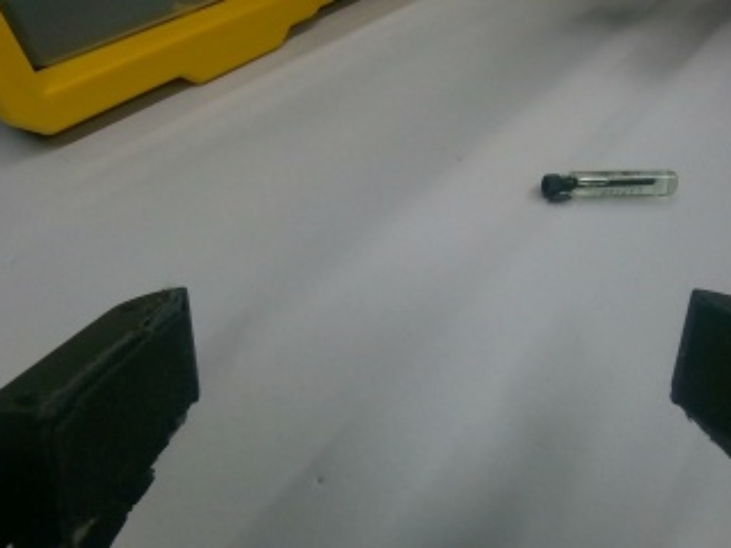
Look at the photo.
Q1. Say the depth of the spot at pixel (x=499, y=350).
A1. about 15.0 centimetres

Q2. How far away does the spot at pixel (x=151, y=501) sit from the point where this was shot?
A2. about 12.5 centimetres

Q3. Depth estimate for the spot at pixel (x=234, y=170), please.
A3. about 19.9 centimetres

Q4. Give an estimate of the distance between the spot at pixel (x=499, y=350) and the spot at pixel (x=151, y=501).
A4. about 10.3 centimetres

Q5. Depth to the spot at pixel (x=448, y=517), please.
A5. about 12.2 centimetres

